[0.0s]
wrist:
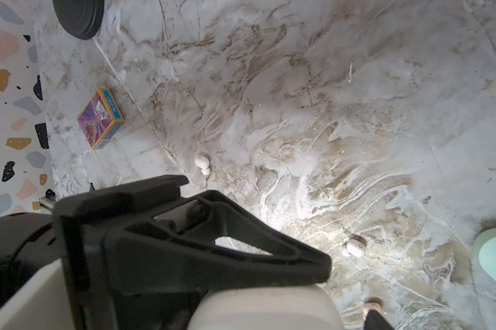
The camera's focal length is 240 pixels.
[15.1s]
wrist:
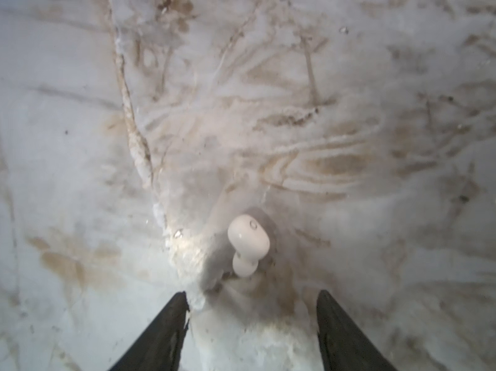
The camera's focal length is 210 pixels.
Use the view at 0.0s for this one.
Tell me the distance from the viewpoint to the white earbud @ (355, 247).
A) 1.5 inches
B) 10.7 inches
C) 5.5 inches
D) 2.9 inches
B) 10.7 inches
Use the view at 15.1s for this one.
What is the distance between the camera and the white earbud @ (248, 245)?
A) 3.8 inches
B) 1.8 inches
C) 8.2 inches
A) 3.8 inches
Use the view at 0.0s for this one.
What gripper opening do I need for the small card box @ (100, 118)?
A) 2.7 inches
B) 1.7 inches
A) 2.7 inches
